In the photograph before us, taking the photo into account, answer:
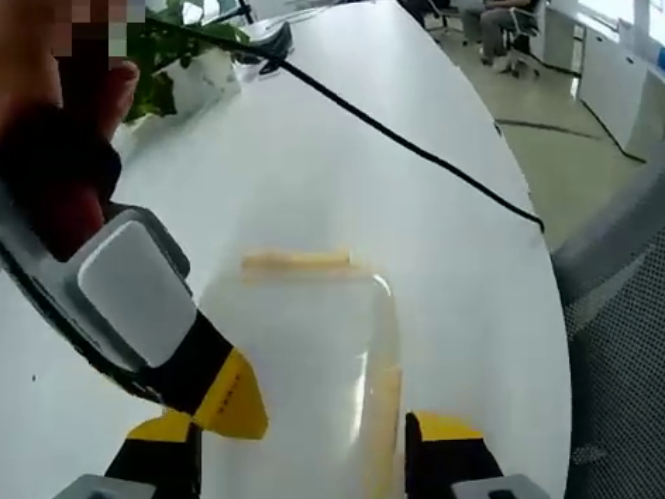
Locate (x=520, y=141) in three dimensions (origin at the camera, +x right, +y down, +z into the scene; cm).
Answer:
(109.7, -64.9, 140.8)

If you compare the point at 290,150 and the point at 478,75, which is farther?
the point at 478,75

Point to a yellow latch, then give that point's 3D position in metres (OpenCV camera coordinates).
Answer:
[295,261], at (-0.032, 0.010, 0.255)

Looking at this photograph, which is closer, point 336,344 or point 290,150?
point 336,344

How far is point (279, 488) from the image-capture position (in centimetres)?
14.9

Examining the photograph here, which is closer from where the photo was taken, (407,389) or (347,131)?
(407,389)

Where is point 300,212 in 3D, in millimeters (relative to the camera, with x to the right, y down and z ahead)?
(-31, -37, 289)

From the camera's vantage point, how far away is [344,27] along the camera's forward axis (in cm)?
74.9

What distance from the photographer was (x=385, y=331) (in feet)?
0.670

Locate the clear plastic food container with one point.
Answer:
(297,422)

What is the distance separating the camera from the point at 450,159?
29.5 cm

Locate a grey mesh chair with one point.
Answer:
(664, 358)

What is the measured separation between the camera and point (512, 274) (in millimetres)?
208

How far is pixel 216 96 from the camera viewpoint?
543 millimetres

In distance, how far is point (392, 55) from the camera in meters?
0.511

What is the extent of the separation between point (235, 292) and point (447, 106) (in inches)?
14.16

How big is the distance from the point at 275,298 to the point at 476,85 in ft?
7.803

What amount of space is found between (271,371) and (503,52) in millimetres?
2952

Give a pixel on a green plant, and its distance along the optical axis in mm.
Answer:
(164, 55), 401 mm

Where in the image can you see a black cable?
[367,119]

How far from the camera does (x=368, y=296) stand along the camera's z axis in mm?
223

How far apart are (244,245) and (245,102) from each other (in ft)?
1.164
